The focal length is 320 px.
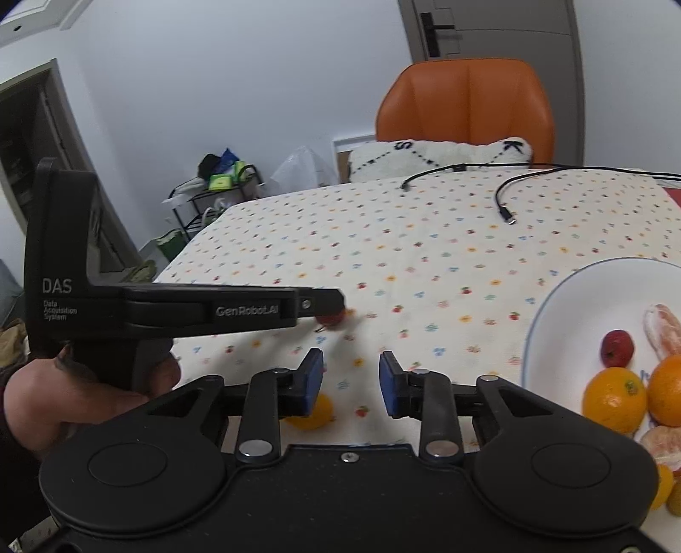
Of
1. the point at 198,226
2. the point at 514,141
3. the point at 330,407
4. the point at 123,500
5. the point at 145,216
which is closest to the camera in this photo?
the point at 123,500

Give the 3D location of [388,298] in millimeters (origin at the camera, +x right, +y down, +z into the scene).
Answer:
(31, 14, 254)

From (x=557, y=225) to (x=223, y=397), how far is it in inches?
12.80

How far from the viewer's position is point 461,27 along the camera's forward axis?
106.2 centimetres

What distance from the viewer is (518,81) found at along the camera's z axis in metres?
0.567

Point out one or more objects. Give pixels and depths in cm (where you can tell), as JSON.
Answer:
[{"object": "white plate", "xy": [553, 306], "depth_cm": 15.8}, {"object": "orange", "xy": [316, 413]}]

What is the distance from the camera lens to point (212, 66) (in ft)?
4.589

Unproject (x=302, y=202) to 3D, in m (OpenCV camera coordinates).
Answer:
(-0.070, -0.115, 0.454)

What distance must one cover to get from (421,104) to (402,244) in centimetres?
63.6

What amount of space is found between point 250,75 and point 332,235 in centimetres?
161.3

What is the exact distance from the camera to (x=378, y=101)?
1426mm

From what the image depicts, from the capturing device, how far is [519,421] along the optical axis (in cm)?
6.1

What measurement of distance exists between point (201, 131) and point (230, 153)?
27.6 centimetres

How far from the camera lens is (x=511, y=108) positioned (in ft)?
2.001

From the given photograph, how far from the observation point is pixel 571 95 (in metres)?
1.107

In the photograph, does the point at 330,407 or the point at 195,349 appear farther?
the point at 195,349

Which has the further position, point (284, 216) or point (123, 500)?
point (284, 216)

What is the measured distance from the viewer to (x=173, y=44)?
1.302 metres
